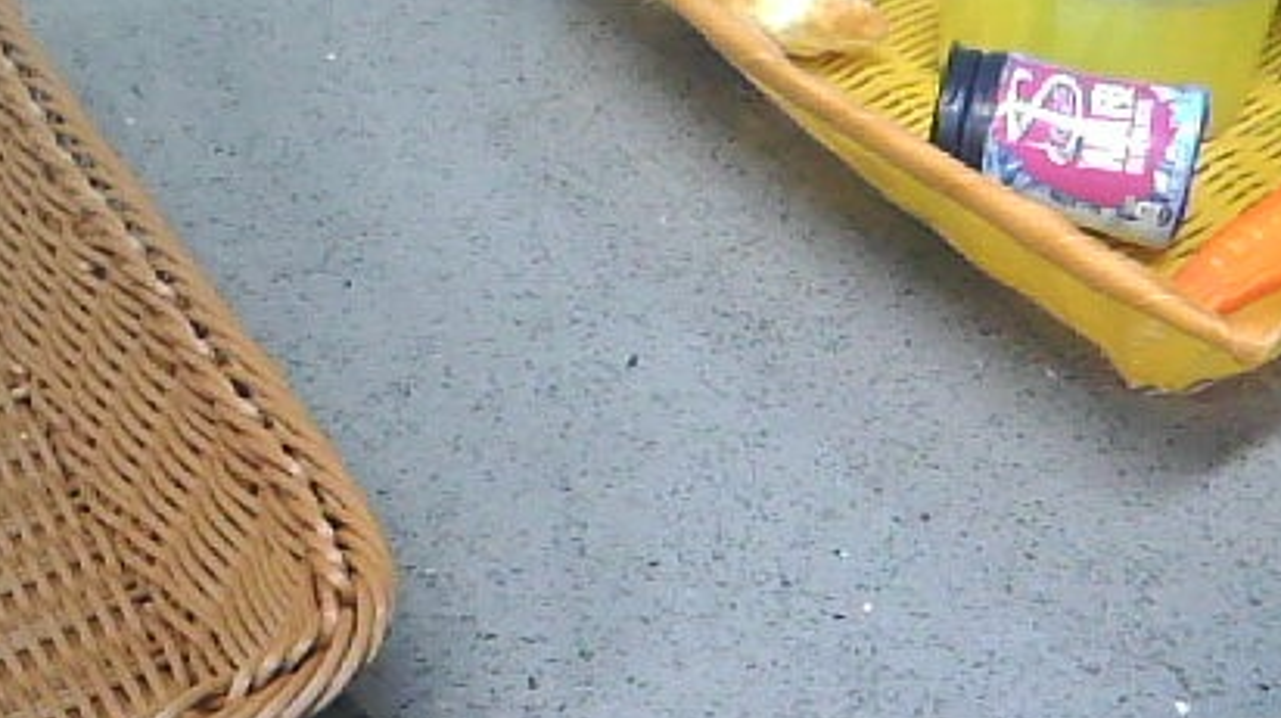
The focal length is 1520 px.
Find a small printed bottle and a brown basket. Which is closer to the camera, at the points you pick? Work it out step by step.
Small printed bottle: pixel (1102, 147), depth ~ 44.2 cm
Brown basket: pixel (107, 561), depth ~ 35.8 cm
Comparison: 35.8 < 44.2
Answer: brown basket
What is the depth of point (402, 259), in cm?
46.2
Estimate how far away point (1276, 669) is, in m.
0.377
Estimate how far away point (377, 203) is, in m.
0.479
